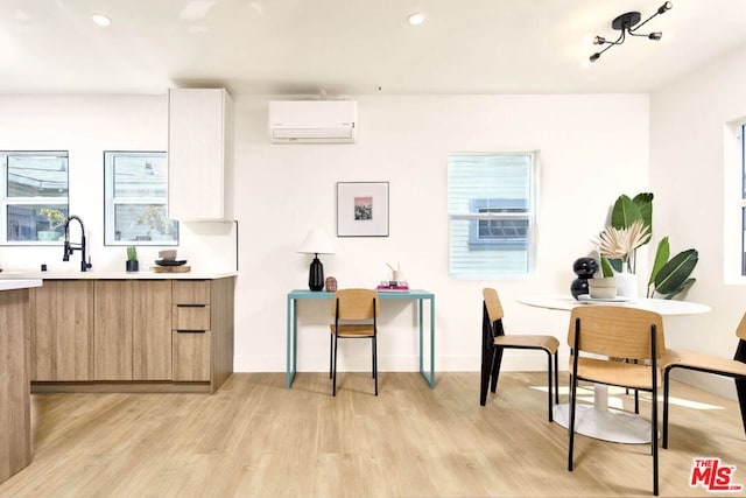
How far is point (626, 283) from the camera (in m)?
2.598
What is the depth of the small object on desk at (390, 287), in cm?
337.9
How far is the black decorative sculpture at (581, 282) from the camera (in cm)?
269.1
